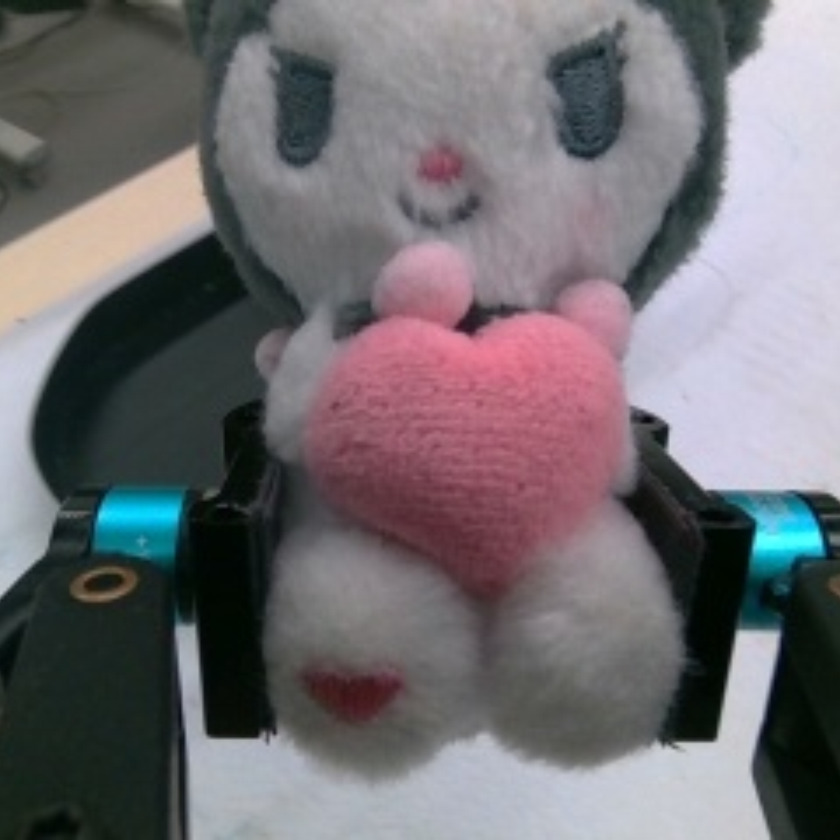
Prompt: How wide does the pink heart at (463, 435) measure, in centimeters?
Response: 2.2cm

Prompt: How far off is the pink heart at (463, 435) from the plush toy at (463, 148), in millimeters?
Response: 24mm

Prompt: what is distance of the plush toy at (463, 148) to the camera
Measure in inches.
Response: 2.4in

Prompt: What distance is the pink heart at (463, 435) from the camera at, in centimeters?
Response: 5.2cm

